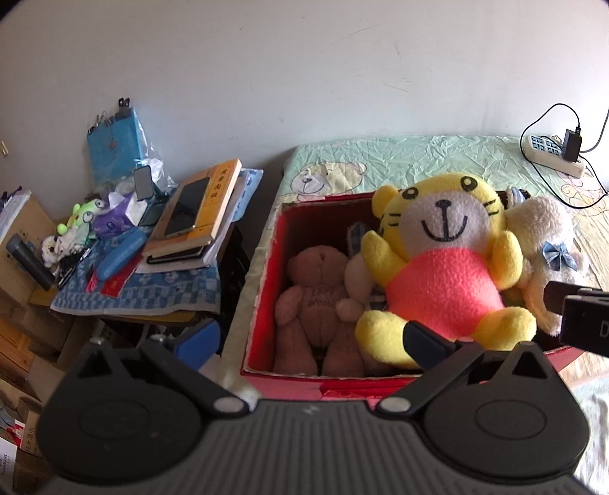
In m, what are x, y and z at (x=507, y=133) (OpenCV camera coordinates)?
(0.509, -0.315, 0.568)

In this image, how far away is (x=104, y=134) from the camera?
623 mm

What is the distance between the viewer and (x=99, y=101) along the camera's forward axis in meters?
0.575

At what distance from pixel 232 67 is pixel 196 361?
2.167ft

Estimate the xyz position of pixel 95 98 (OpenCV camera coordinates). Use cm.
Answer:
(-66.0, -46.6, 56.6)

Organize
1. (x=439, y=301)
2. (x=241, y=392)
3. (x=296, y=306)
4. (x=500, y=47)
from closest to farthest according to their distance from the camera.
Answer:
(x=439, y=301), (x=296, y=306), (x=241, y=392), (x=500, y=47)

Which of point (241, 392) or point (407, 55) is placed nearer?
point (241, 392)

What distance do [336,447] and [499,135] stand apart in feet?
2.616

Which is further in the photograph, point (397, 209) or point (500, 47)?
point (500, 47)

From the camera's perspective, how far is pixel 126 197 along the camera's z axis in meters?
0.632

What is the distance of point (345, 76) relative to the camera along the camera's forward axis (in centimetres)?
54.5

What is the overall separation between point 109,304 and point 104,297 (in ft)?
0.099

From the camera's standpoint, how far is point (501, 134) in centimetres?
57.6

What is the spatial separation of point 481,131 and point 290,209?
1.952 ft

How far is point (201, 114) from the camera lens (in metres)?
0.632

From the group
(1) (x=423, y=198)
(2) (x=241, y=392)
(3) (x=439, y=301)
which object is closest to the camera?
(3) (x=439, y=301)

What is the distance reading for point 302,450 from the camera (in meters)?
0.045

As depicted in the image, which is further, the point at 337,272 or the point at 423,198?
the point at 337,272

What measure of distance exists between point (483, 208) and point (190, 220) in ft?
1.554

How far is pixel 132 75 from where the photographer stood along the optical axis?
1.748 ft

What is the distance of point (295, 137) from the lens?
675mm

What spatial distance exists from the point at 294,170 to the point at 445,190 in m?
0.438

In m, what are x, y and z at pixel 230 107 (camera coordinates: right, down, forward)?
(-0.208, -0.363, 0.620)
